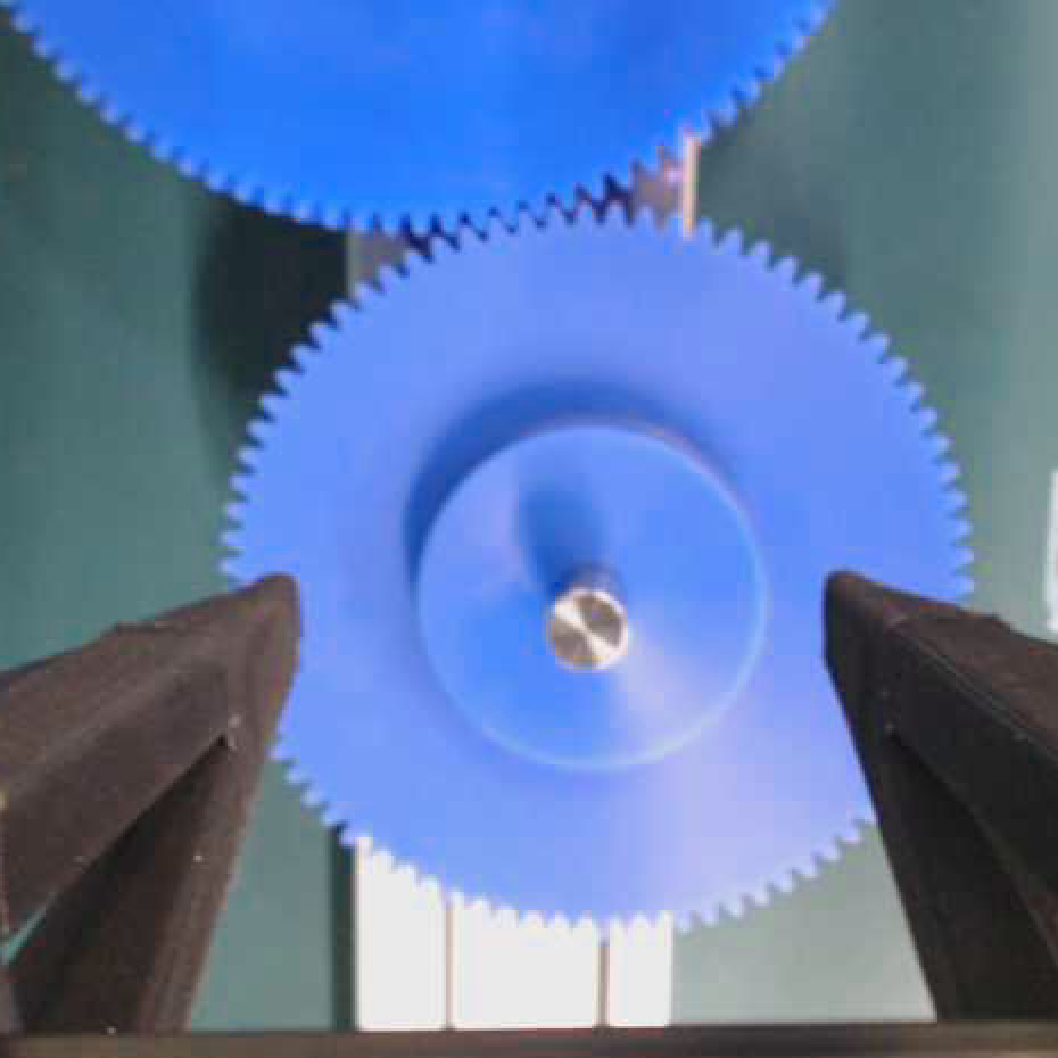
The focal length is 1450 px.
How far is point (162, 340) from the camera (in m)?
0.284
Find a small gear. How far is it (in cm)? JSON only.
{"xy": [594, 592], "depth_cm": 21.2}
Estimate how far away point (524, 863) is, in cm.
24.7
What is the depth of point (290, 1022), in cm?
30.8
